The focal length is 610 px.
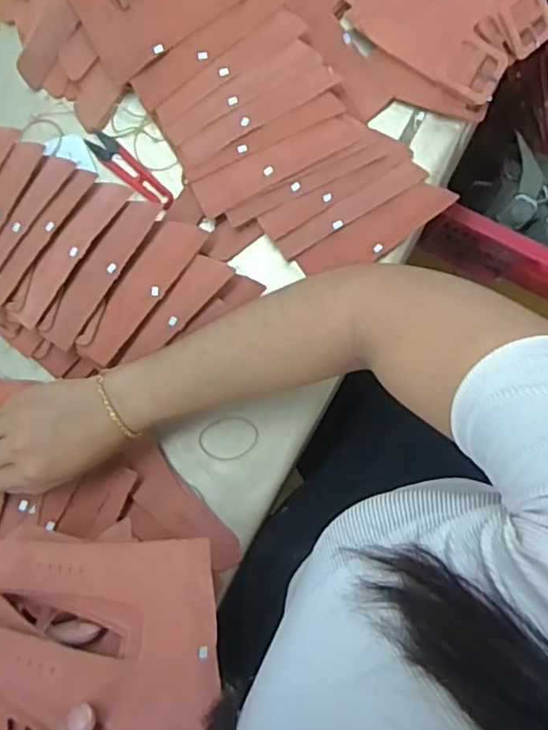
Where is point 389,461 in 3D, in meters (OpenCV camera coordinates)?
(0.100, 0.085, 0.532)

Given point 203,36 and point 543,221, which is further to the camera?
point 543,221

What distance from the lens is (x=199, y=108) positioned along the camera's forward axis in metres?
0.53

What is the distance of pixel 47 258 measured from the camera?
50.9cm

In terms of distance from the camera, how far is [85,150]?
21.99 inches

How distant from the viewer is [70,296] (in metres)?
0.51

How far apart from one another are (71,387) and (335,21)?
0.40 m

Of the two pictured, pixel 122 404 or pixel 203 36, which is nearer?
pixel 122 404

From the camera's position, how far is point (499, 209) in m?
0.76

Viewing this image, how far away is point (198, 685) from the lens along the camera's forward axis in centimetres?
37.9

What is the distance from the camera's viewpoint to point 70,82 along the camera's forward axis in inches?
21.84

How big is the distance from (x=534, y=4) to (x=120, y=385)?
47.7cm

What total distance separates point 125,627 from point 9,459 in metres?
0.16

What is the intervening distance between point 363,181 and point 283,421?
0.744 feet

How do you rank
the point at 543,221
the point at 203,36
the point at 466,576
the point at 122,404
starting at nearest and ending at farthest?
the point at 466,576 → the point at 122,404 → the point at 203,36 → the point at 543,221

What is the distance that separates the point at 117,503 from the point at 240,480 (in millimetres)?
108

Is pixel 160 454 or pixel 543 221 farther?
pixel 543 221

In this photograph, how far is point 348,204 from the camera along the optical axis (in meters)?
0.55

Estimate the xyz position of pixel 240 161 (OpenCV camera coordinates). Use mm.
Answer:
(-30, -178, 529)

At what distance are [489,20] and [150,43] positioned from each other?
293mm

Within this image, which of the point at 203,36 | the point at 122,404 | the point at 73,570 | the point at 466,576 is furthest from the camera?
the point at 203,36

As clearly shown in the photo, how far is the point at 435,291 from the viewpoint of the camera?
33.9 centimetres

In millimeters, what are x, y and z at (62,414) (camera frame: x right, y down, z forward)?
(-159, 37, 454)
